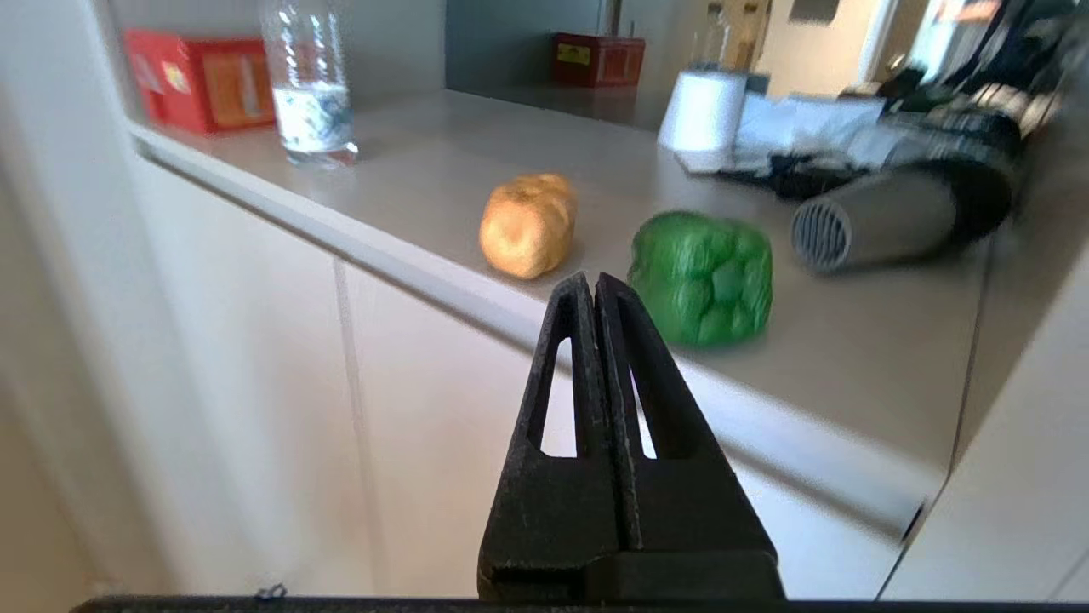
What width must the gripper clear to close on the potato? Answer: 64 millimeters
How far is the pepper from where the picture was taken? Answer: 285 millimeters or so.
How much distance separates the camera from the potato? Answer: It's about 355 millimeters away.
